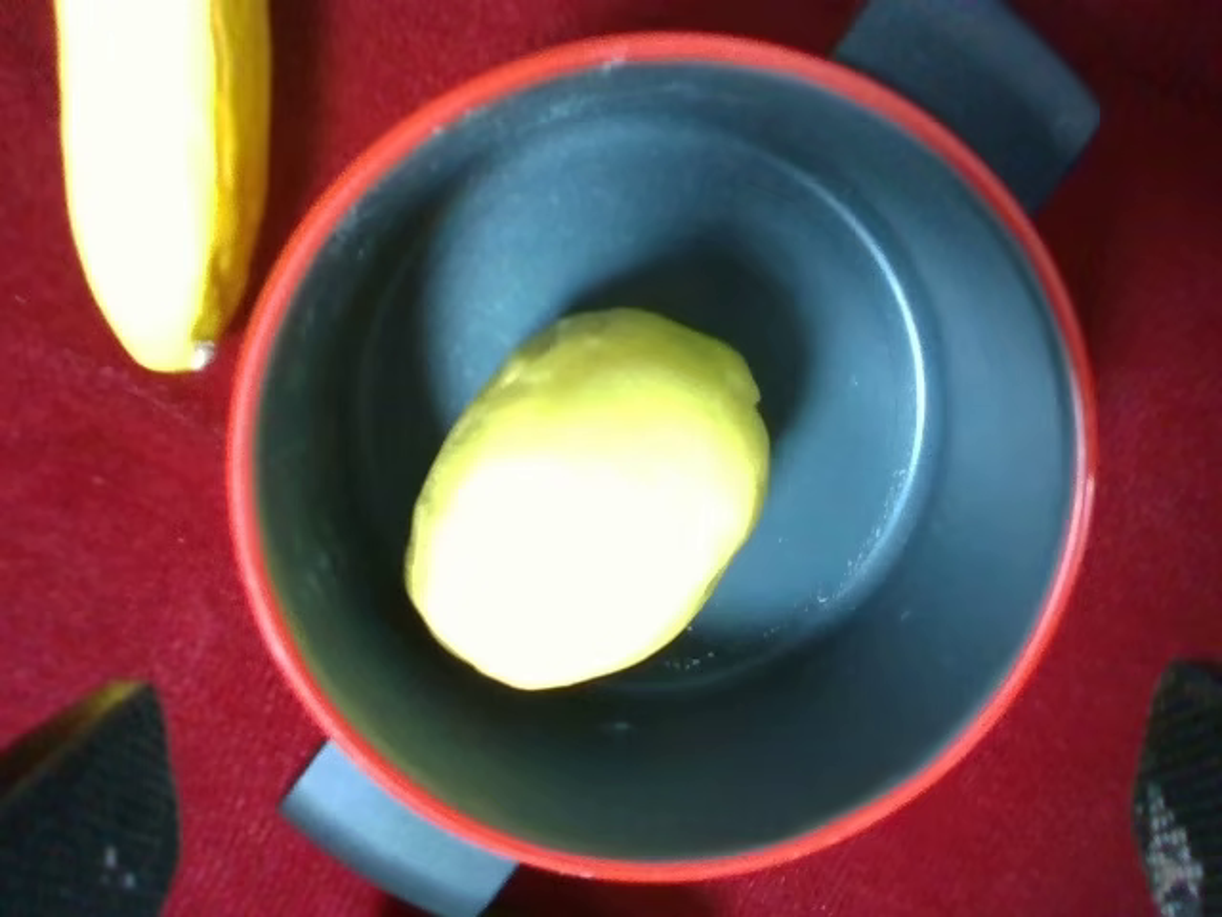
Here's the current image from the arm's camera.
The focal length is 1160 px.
Prompt: Would the pot seen at x=993, y=574 make it through a 70 millimetres-wide passage?
Response: no

Prompt: Tell me the distance from the viewpoint to the banana seen at x=163, y=172. In mm, please. Just the number.
Response: 235

Prompt: what depth is the pot seen at x=993, y=574 at
In mm, please. Just the number.
Response: 226

